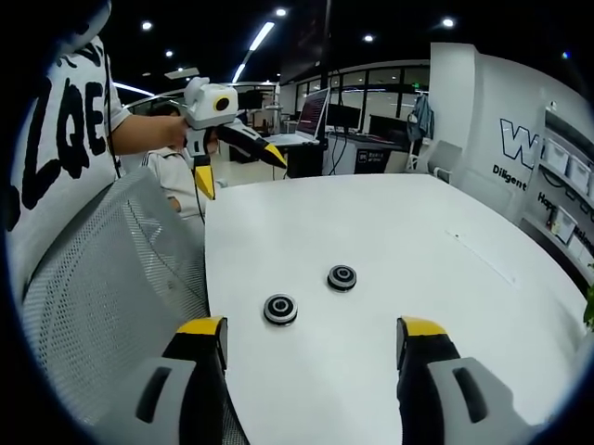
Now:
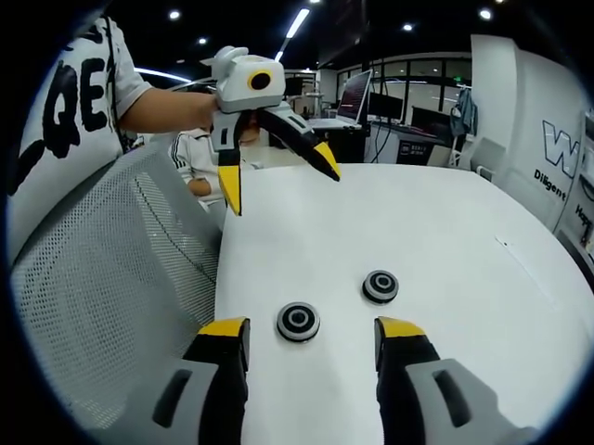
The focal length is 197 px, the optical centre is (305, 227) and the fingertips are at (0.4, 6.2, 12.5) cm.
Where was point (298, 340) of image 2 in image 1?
[281, 323]
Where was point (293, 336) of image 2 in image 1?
[278, 320]
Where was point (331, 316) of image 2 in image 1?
[305, 303]
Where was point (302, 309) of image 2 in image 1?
[282, 299]
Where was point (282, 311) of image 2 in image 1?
[267, 301]
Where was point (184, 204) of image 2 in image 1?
[169, 220]
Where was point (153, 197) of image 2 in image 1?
[146, 215]
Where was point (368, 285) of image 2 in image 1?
[332, 276]
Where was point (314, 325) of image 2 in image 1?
[293, 311]
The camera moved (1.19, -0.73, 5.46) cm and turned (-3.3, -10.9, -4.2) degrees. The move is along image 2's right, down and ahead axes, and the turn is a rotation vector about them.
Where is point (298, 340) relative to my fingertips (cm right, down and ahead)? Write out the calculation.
In image 1: (281, 323)
Lens distortion: too large to triangulate
Estimated depth: about 16.4 cm
Right of the camera: about -0.7 cm
Down from the camera: about 10.7 cm
From the fingertips = (right, down, depth) - fingertips = (-0.7, 10.7, 16.4) - (0.4, 6.2, 12.5) = (-1.1, 4.5, 3.9) cm
Would closing now pinch that exact spot? no
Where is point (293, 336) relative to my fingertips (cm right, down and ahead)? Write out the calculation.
In image 1: (278, 320)
Lens distortion: too large to triangulate
Estimated depth: about 16.1 cm
Right of the camera: about -1.1 cm
Down from the camera: about 10.1 cm
From the fingertips = (right, down, depth) - fingertips = (-1.1, 10.1, 16.1) - (0.4, 6.2, 12.5) = (-1.5, 3.9, 3.6) cm
Would closing now pinch that exact spot? no
